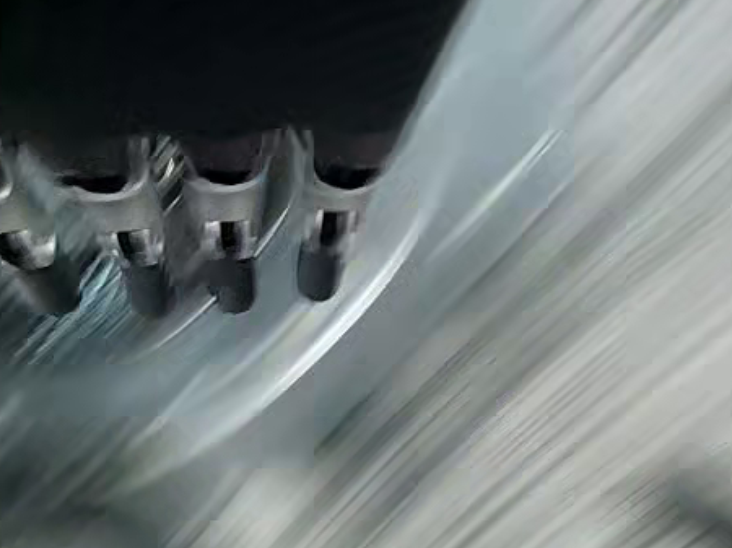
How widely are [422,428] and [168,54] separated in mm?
562

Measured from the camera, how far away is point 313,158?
88 millimetres

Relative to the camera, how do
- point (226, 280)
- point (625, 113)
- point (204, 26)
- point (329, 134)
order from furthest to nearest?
1. point (625, 113)
2. point (226, 280)
3. point (329, 134)
4. point (204, 26)

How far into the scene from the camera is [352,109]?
67mm

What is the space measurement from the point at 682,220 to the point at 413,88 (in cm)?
57.5

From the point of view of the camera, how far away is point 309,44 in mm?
57

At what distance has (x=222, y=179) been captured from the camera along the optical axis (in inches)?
4.34

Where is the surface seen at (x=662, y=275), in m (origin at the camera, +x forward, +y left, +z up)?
(0.564, -0.290, -0.004)

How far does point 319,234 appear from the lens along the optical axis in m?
0.142

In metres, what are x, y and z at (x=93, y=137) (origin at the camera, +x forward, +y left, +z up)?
(0.059, 0.033, 0.016)

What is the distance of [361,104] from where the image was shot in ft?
0.220

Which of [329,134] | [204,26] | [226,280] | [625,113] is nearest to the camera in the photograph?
[204,26]

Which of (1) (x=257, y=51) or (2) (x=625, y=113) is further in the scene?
(2) (x=625, y=113)

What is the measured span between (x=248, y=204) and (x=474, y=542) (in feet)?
1.871

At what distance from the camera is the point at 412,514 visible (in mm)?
574

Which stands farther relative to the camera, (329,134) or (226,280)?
(226,280)

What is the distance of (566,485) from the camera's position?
0.574m

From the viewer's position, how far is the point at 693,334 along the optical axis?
560 mm

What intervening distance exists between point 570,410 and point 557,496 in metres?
0.094

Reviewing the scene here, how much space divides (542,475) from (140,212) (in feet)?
1.885

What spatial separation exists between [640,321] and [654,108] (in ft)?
0.670

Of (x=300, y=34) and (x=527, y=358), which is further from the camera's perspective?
(x=527, y=358)

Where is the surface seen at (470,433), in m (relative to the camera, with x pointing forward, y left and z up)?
(0.580, -0.114, -0.177)
